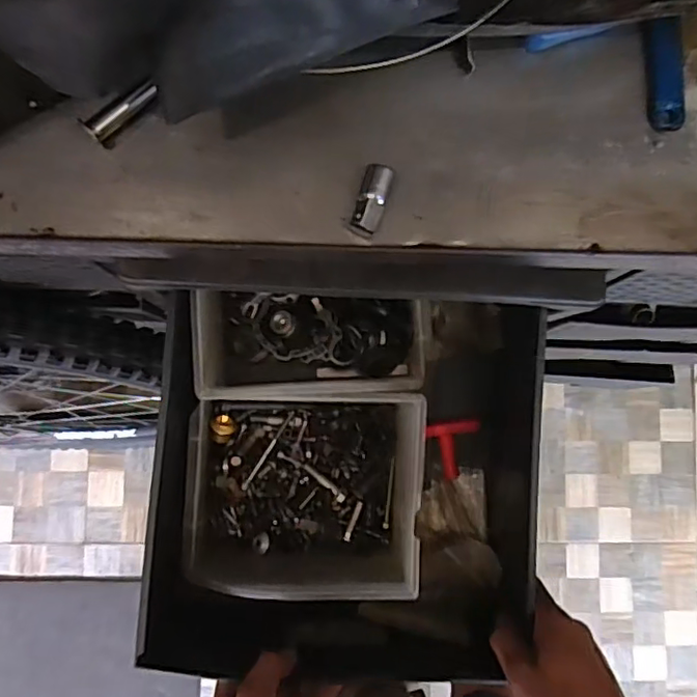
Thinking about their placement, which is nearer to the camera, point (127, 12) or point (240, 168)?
point (127, 12)

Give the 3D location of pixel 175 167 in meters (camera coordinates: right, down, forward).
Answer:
(-0.098, -0.102, 0.342)

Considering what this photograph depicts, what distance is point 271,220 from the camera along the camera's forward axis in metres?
0.343

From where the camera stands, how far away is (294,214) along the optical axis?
345 mm

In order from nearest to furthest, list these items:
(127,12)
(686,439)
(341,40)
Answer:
(127,12) → (341,40) → (686,439)

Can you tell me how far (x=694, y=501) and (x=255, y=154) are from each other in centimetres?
118.9

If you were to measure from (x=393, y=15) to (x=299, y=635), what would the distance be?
1.537ft

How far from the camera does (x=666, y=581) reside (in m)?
1.168

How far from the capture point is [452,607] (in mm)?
538

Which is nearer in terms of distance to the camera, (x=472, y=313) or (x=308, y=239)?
(x=308, y=239)

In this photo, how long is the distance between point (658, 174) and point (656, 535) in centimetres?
103.2

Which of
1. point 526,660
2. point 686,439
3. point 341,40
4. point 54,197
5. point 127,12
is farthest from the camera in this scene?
point 686,439

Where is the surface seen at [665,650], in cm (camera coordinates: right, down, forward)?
(60.9, 58.1, 116.2)

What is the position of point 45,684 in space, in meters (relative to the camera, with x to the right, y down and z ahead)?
(-0.556, 0.615, 1.108)

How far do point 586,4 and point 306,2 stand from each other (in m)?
0.168

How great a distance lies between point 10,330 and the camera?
21.51 inches

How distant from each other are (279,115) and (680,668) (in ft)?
4.209

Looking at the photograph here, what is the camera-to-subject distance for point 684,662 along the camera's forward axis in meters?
1.155

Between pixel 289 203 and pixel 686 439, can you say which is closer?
pixel 289 203

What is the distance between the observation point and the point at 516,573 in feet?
1.643

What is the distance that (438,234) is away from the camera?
0.347 meters

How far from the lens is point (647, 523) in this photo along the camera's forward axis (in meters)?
1.183

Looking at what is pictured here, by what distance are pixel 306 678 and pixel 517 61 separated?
487mm
